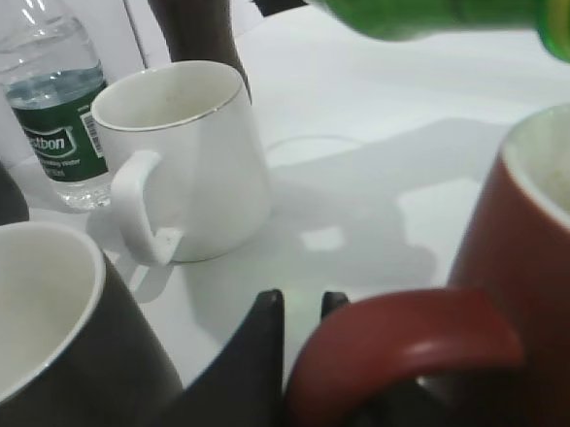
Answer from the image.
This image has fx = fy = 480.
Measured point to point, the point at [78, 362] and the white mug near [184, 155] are 0.121 meters apart.
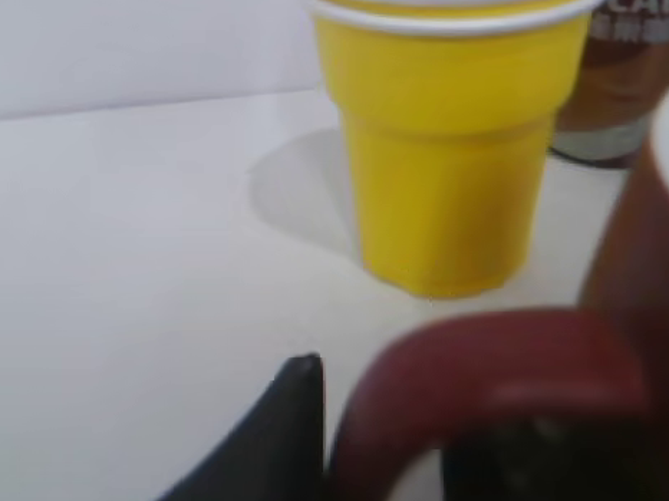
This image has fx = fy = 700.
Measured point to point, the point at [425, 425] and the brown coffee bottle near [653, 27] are 0.167 meters apart.
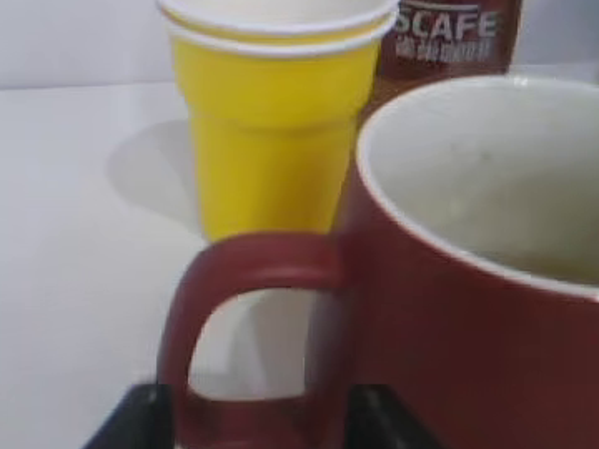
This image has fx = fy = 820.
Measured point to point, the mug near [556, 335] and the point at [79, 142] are 0.239 meters apart.
